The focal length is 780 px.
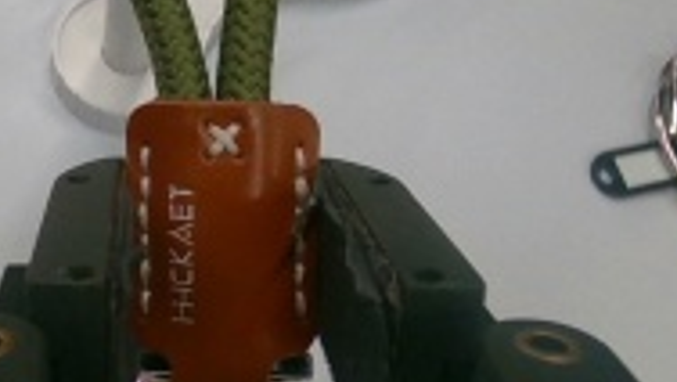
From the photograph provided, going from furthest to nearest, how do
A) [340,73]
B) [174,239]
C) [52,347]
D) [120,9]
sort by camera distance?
[340,73] → [120,9] → [174,239] → [52,347]

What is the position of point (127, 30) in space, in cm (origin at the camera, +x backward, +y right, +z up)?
(-27.2, -7.5, 5.7)

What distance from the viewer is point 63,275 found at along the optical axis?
74mm

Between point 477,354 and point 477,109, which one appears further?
point 477,109

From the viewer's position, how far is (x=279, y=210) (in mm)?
99

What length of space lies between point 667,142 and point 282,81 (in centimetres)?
16.6

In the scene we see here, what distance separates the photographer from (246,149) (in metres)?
0.097

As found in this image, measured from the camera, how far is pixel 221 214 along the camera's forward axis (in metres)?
0.097

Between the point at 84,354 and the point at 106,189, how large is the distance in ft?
0.086

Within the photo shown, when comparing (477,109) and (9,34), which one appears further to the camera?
(477,109)

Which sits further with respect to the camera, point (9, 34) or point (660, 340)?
point (660, 340)

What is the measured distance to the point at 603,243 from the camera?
347 mm

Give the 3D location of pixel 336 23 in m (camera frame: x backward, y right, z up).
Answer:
(-0.345, -0.003, 0.071)

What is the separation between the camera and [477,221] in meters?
0.332

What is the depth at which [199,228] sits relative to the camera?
9.6cm

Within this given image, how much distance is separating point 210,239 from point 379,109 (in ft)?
0.801

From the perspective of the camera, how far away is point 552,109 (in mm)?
364

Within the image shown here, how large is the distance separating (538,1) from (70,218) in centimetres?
33.1

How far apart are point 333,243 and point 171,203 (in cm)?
2.0

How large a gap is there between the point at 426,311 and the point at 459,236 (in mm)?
250

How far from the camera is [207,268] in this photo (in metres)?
0.097

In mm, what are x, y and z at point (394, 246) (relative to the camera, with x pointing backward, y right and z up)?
(-87, 6, -6)

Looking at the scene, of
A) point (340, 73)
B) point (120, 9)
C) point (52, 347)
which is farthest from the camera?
point (340, 73)
